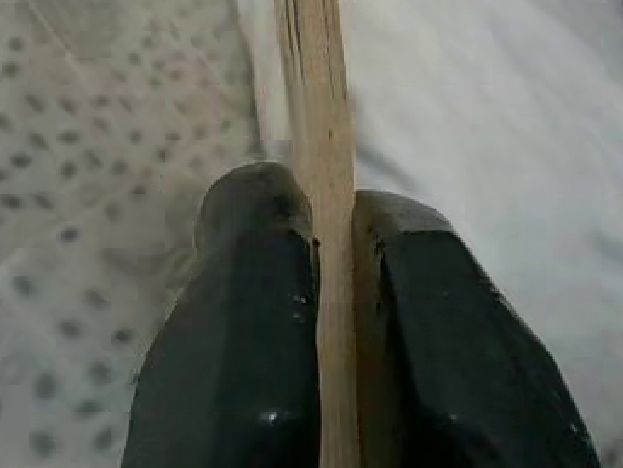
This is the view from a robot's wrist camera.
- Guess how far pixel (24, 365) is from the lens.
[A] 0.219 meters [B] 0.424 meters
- A
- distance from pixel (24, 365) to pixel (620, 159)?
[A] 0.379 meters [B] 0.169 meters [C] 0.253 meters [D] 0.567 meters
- C
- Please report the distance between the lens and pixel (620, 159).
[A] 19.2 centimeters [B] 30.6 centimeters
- B
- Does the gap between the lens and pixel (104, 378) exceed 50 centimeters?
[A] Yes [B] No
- B
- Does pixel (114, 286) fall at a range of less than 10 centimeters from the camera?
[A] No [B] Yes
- A
